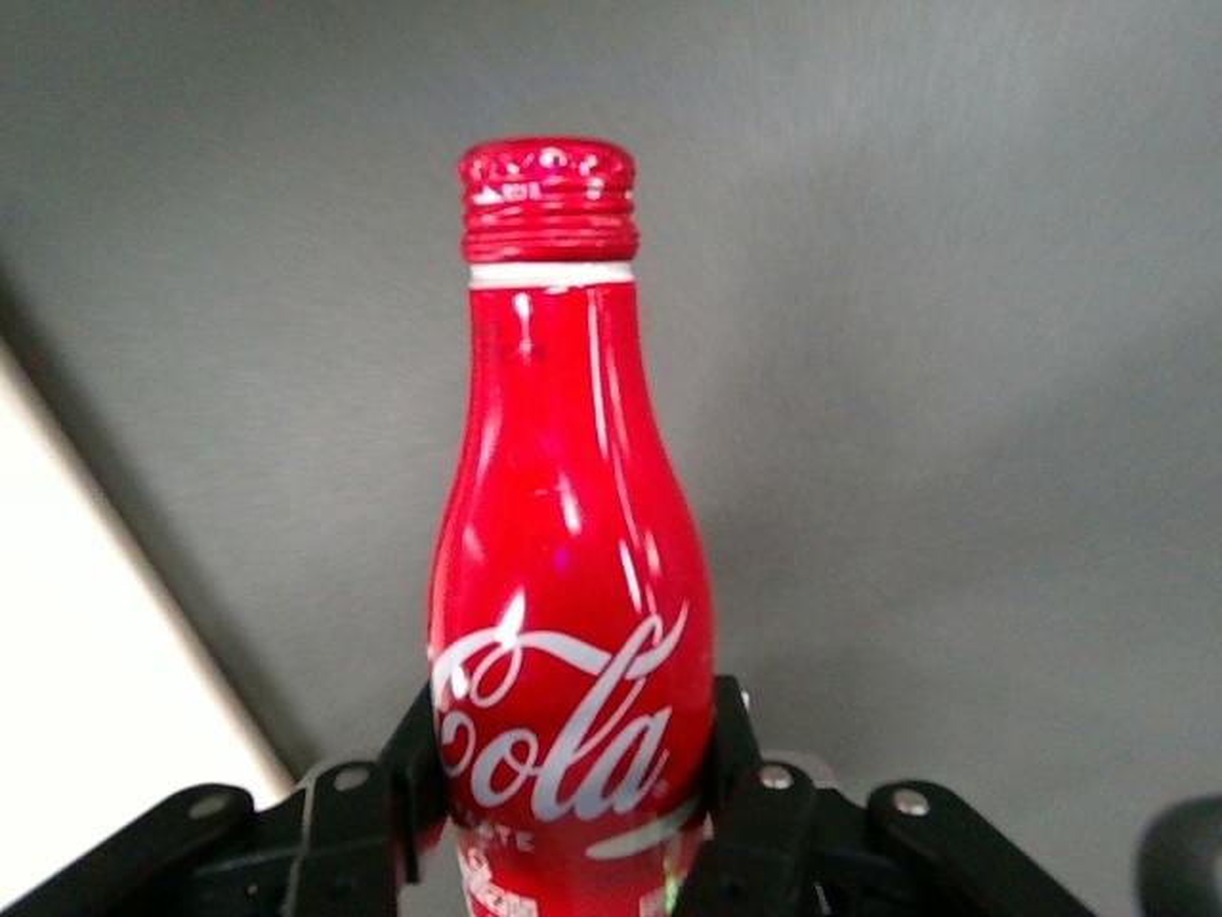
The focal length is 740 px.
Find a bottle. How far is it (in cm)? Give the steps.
Position in the image: (569, 610)
Endpoints: (442, 527), (694, 527)
Apparent size = 694 - 442 = 252 px
Actual size ~ 4.1 cm
Distance from the camera = focal length * actual size / apparent size = 740 * 4.1 / 252 = 12.0 cm
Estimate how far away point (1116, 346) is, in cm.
19.5
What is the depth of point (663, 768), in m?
0.12
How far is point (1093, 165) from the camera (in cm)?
18.9
